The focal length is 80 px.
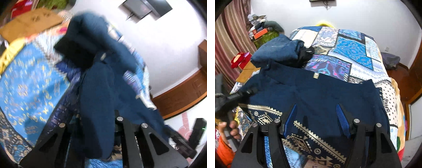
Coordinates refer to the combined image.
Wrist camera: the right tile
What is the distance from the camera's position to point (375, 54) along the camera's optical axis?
0.423 metres

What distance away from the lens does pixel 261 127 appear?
0.062 metres

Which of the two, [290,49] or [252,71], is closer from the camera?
[290,49]

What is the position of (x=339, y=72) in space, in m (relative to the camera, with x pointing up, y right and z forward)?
(0.051, 0.094, 0.313)

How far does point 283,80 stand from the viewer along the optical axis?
0.781 feet

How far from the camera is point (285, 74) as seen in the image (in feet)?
0.802

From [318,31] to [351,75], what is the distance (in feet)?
1.633

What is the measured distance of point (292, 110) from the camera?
0.096m

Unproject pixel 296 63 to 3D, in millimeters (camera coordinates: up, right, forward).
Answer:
(91, -79, 310)

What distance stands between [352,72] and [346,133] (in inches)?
11.98

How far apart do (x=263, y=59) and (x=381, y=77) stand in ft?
1.740

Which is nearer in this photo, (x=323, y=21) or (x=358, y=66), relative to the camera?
(x=358, y=66)

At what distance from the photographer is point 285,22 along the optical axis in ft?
3.735

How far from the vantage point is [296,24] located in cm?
115.6

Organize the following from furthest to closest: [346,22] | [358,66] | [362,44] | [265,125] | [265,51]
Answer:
[346,22], [362,44], [358,66], [265,51], [265,125]

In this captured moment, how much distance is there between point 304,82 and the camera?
23.1 cm

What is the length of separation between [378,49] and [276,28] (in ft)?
5.523
